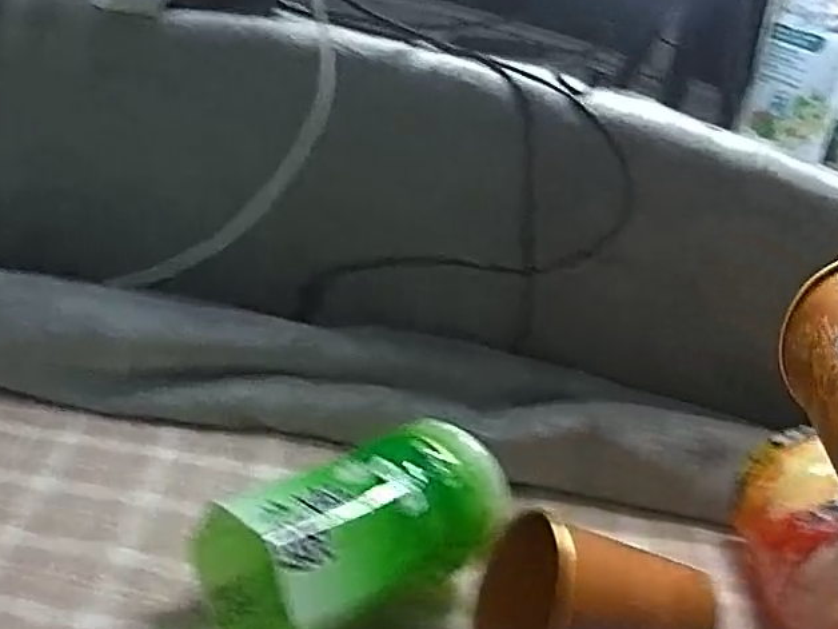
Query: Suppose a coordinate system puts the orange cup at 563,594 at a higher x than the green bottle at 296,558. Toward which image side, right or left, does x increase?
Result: right
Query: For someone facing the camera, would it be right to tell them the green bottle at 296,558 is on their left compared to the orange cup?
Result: no
